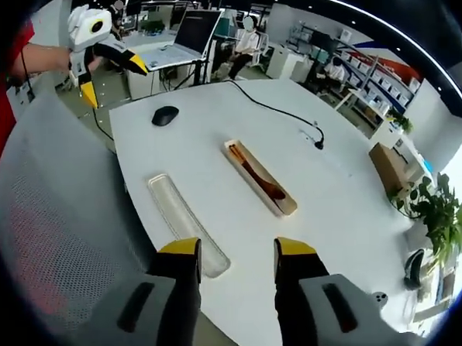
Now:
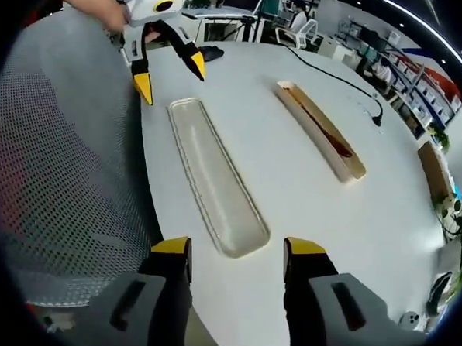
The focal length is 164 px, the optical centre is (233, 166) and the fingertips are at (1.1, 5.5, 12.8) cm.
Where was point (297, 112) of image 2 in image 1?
[240, 170]
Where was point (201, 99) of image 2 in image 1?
[168, 173]
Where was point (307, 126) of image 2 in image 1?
[248, 180]
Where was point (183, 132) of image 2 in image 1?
[164, 206]
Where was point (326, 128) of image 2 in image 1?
[265, 177]
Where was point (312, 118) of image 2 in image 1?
[252, 174]
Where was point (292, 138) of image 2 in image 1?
[238, 193]
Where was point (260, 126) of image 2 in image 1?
[214, 190]
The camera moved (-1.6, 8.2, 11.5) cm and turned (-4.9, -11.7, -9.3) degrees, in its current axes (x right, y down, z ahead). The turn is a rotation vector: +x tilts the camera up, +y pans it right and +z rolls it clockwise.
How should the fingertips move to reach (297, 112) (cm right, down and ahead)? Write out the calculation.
Match in image 1: (240, 170)
Lens distortion: too large to triangulate
Depth by eye: about 26.8 cm
Right of the camera: about 11.5 cm
Down from the camera: about -9.7 cm
From the fingertips = (right, down, depth) - fingertips = (11.5, -9.7, 26.8) - (1.1, 5.5, 12.8) = (10.4, -15.2, 14.0) cm
Between the fingers? no
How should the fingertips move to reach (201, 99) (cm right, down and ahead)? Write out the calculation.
Match in image 1: (168, 173)
Lens distortion: too large to triangulate
Depth by eye: about 26.7 cm
Right of the camera: about -5.7 cm
Down from the camera: about -11.8 cm
From the fingertips = (right, down, depth) - fingertips = (-5.7, -11.8, 26.7) - (1.1, 5.5, 12.8) = (-6.8, -17.3, 13.9) cm
Between the fingers? no
